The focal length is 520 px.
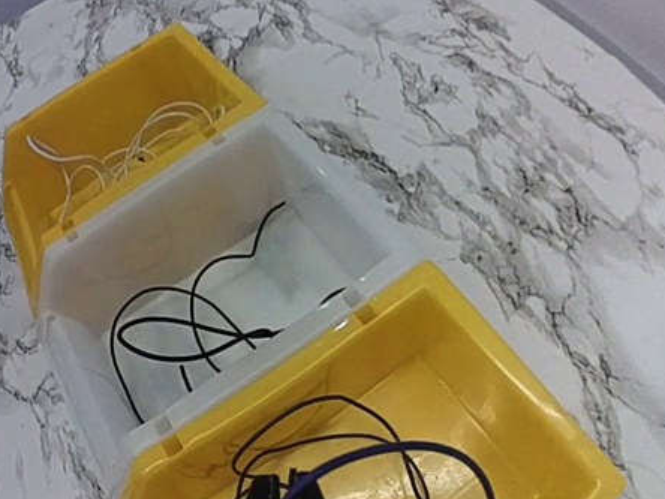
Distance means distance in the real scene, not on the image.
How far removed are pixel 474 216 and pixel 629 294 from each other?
0.106 m

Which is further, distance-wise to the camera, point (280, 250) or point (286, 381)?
point (280, 250)

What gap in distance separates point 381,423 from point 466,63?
10.77 inches

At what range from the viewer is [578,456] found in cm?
16.0

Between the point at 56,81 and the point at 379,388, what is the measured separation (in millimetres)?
417

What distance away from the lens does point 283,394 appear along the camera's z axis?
18.8 centimetres

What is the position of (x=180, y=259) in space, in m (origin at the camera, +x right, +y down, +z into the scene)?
(-0.087, 0.006, 0.287)

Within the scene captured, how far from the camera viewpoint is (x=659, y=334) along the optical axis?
0.828ft

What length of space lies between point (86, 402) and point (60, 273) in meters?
0.067

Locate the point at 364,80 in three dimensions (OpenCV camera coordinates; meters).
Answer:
(0.026, -0.127, 0.376)

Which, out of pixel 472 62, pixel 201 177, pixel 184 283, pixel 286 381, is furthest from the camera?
pixel 472 62

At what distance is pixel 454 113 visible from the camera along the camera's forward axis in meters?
0.349

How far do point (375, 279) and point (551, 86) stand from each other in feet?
0.820

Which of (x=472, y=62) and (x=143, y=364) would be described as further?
(x=472, y=62)

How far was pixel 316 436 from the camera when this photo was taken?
0.247 meters

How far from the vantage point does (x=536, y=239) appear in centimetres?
29.3

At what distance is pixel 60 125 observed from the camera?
1.000 ft

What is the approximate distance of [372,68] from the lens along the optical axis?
382 mm

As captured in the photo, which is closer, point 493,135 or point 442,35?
point 493,135

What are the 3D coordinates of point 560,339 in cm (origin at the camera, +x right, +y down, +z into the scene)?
(12.5, 4.9, 26.1)

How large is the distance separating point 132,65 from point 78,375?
0.665ft

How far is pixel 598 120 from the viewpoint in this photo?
1.093ft

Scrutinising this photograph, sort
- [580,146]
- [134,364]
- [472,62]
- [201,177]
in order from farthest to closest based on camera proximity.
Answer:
1. [472,62]
2. [580,146]
3. [134,364]
4. [201,177]
